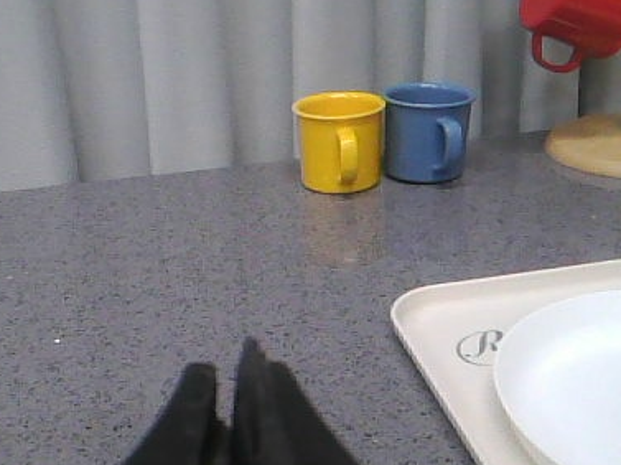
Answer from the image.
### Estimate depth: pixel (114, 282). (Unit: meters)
Around 0.540 m.

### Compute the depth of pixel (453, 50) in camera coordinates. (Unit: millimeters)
Around 753 mm.

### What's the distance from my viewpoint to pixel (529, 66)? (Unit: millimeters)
Around 789 mm.

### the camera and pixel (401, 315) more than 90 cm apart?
No.

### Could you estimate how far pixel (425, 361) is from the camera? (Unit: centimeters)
Around 43.9 cm.

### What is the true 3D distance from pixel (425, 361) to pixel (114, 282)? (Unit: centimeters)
Around 22.2 cm.

